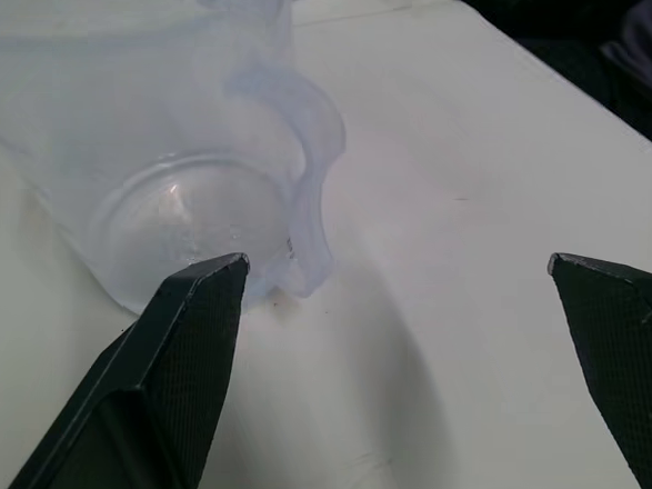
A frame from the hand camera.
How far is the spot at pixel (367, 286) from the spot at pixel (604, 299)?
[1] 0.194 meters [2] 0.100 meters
2
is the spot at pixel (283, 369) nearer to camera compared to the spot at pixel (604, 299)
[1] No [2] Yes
1
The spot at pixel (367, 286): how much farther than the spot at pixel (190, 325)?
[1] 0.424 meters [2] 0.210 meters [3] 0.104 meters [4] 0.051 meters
3
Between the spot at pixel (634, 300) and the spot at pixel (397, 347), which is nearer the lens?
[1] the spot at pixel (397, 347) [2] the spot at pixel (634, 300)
2
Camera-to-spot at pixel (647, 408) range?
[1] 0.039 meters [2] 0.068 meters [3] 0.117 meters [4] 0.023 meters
2
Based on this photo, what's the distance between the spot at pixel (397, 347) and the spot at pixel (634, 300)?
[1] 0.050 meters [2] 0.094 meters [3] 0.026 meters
2
